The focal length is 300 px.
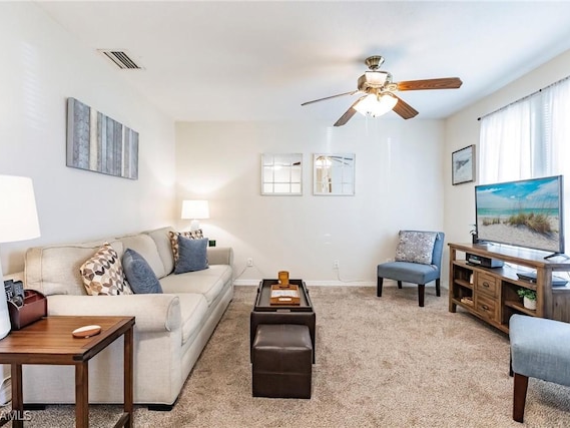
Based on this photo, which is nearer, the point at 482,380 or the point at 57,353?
the point at 57,353

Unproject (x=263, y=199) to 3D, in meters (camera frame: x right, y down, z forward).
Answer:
(-0.33, -0.21, 4.58)

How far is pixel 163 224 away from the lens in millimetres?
4185

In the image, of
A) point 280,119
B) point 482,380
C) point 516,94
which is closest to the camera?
point 482,380

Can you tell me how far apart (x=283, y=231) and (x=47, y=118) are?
10.3ft

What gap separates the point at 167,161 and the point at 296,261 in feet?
7.83

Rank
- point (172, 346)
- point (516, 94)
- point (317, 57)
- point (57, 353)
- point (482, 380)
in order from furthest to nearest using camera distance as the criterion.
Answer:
1. point (516, 94)
2. point (317, 57)
3. point (482, 380)
4. point (172, 346)
5. point (57, 353)

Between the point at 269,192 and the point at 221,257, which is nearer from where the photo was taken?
the point at 221,257

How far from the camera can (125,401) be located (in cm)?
155

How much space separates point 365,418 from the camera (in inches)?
66.3

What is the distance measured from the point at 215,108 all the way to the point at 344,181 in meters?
2.11

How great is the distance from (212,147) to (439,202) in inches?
139

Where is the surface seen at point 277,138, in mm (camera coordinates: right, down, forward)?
(-110, -1139, 4546)

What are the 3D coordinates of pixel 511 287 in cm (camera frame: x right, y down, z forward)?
(202, 65, 270)

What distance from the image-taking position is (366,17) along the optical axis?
2.08 m

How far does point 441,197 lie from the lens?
4565 millimetres

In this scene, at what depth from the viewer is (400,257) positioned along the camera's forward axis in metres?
4.24

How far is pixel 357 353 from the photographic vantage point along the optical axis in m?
2.44

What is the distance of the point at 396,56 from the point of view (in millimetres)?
2607

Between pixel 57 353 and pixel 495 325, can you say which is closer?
pixel 57 353

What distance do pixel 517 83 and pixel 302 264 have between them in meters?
3.34

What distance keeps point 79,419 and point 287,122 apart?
412 cm

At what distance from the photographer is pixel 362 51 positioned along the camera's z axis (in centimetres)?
251
